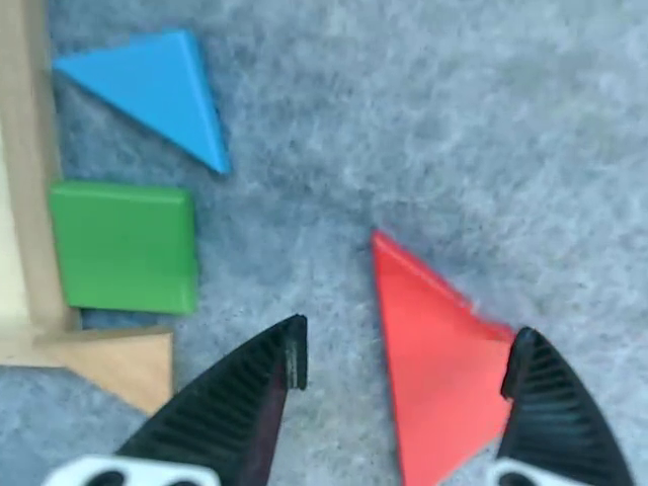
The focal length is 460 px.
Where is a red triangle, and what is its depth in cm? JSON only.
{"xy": [435, 355], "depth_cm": 14.2}
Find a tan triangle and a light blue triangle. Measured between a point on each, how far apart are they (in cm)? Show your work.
Tan triangle: pixel (117, 365), depth ≈ 13.9 cm
Light blue triangle: pixel (152, 87), depth ≈ 11.3 cm
Gap in the image plane ≈ 7.8 cm
Depth gap = 13.9 - 11.3 = 2.6 cm
Distance = sqrt(gap in the image plane^2 + depth gap^2) = sqrt(7.8^2 + 2.6^2) = 8.2 cm
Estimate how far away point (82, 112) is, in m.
0.122
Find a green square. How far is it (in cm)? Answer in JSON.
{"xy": [124, 244], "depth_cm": 12.7}
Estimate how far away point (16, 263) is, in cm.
13.3
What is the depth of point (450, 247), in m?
0.132
